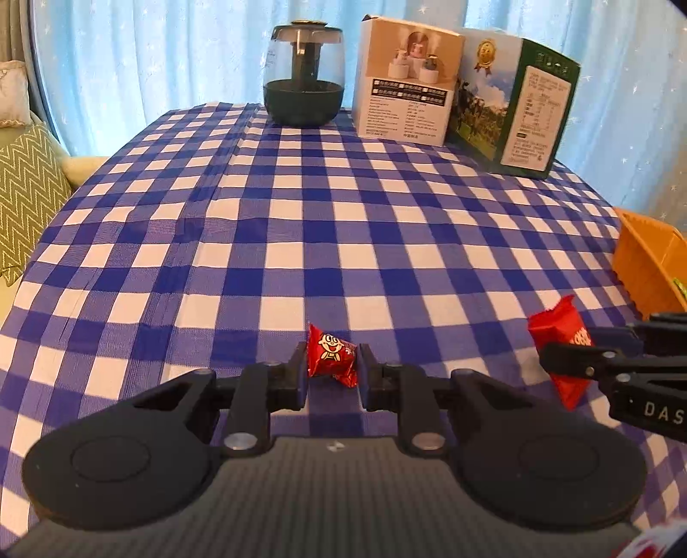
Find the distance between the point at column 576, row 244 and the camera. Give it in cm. That's 29.8 centimetres.
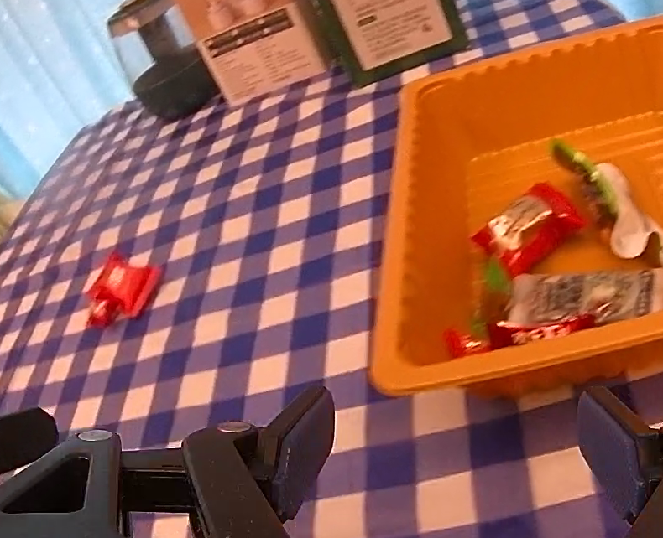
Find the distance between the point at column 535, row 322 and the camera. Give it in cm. That's 30.5 centimetres.
